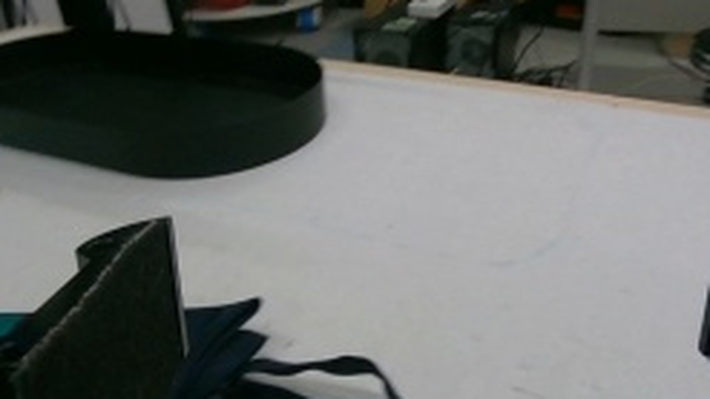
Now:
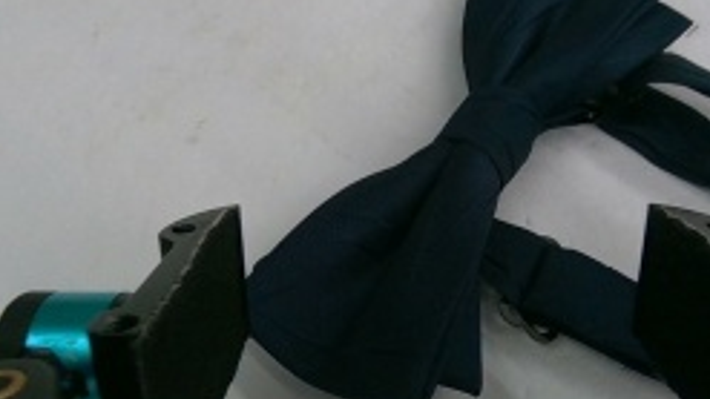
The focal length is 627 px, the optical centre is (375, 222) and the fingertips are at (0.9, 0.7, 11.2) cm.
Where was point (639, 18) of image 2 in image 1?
[226, 340]
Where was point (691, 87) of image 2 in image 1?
[264, 372]
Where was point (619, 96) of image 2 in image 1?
[229, 389]
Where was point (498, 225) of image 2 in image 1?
out of view
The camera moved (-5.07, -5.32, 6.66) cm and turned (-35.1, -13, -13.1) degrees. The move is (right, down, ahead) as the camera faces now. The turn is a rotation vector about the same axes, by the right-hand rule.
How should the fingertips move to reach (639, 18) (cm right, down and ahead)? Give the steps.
Match in image 1: (226, 340)
Lens distortion: small
Without the rotation = (226, 340) rotated by (35.1, 13, 13.1) degrees = (391, -82)
Disparity in x = 391 − 639 = -248 px
Pixels from centre = 391 − 375 = 16 px
Depth = (focal length × move right − pixels from centre × move ahead) / disparity = (627 × (-5.07) − 16 × 6.66) / (-248) = (-3178.89 − 106.56) / (-248) = -3285.45 / (-248) = 13.2 cm
Right of the camera = (x − centre x) × depth / focal length = (639 − 375) × 13.2 / 627 = 5.6 cm
Down from the camera = (y − centre y) × depth / focal length = (18 − 222) × 13.2 / 627 = -4.3 cm
Offset = (right, down, depth) − fingertips = (5.6, -4.3, 13.2) − (0.9, 0.7, 11.2) = (4.7, -5.0, 2.0) cm
Between the fingers? no
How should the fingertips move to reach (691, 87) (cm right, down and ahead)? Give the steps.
Match in image 1: (264, 372)
Lens distortion: small
Without the rotation = (264, 372) rotated by (35.1, 13, 13.1) degrees = (423, -38)
Disparity in x = 423 − 691 = -268 px
Pixels from centre = 423 − 375 = 48 px
Depth = (focal length × move right − pixels from centre × move ahead) / disparity = (627 × (-5.07) − 48 × 6.66) / (-268) = (-3178.89 − 319.68) / (-268) = -3498.57 / (-268) = 13.1 cm
Right of the camera = (x − centre x) × depth / focal length = (691 − 375) × 13.1 / 627 = 6.6 cm
Down from the camera = (y − centre y) × depth / focal length = (87 − 222) × 13.1 / 627 = -2.8 cm
Offset = (right, down, depth) − fingertips = (6.6, -2.8, 13.1) − (0.9, 0.7, 11.2) = (5.7, -3.5, 1.9) cm
Between the fingers? no
